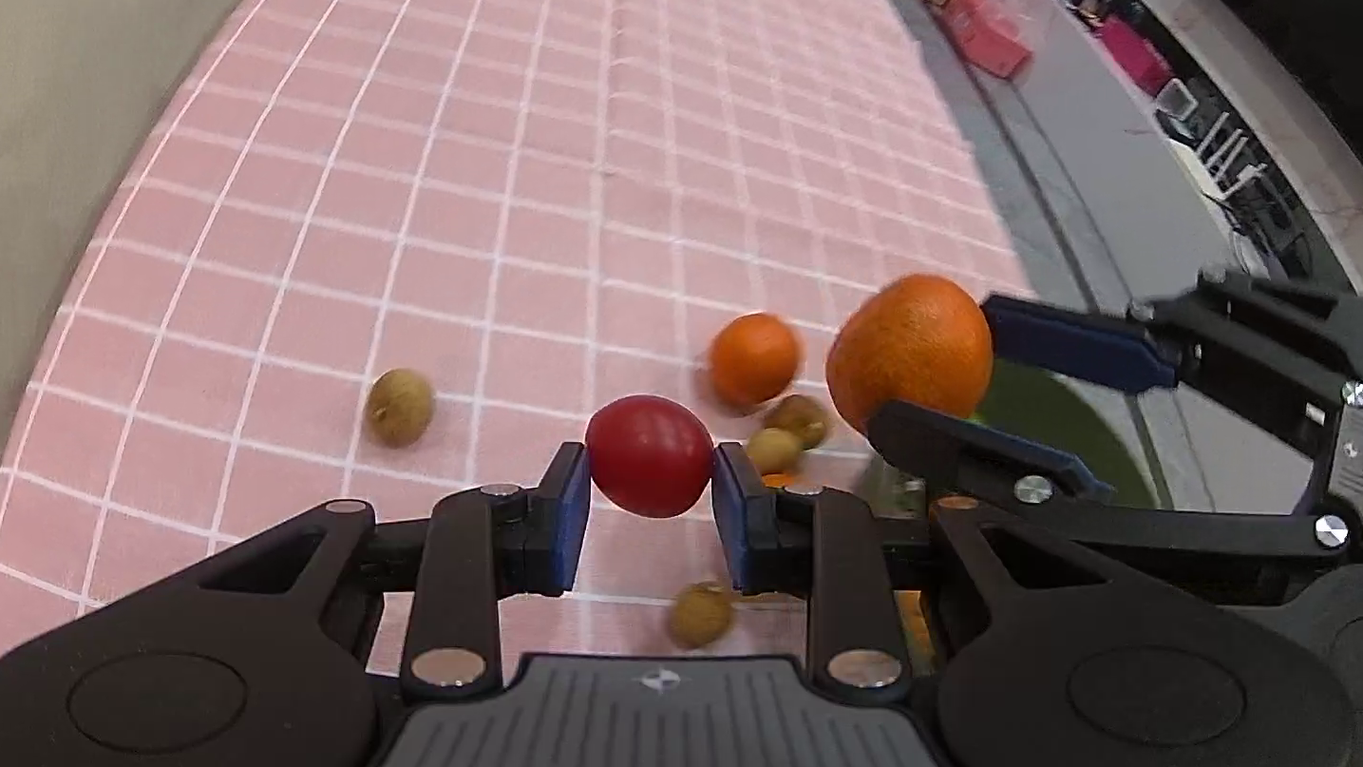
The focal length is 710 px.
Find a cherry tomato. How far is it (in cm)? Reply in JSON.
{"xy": [647, 449], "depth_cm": 14.5}
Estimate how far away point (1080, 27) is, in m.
1.72
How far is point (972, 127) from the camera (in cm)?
161.7
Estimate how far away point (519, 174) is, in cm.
37.0
